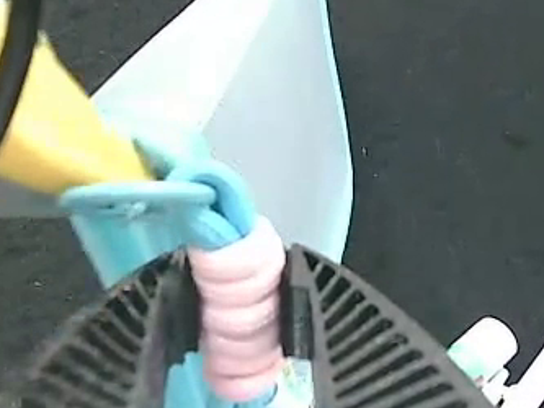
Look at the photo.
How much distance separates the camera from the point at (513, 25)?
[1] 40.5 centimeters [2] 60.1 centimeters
1
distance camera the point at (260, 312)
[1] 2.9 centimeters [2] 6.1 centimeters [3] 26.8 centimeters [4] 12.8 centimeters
4
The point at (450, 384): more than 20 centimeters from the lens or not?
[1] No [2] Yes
1
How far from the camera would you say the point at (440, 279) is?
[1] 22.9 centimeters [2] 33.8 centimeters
2
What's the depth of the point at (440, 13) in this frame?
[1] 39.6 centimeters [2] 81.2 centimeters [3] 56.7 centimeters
1
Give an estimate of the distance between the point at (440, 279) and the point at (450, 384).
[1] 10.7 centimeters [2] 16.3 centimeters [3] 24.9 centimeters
3
